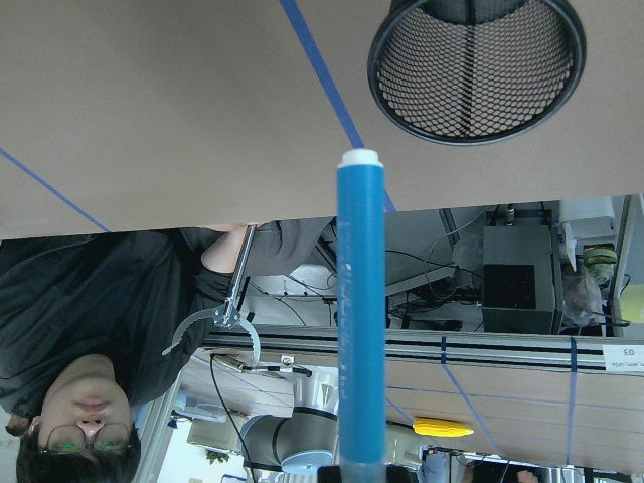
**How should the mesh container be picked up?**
Grip it gently by its rim or sides so the thin mesh doesn't bend.

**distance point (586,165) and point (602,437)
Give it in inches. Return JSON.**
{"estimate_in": 48.1}

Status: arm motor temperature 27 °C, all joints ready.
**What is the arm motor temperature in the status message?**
The arm motor temperature is 27 °C.

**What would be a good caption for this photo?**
An upside-down view of a robotics workspace, with a blue marker in front and a person wearing glasses nearby.

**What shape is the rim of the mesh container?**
Round, like a ring

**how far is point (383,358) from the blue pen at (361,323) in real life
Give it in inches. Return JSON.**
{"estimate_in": 0.5}

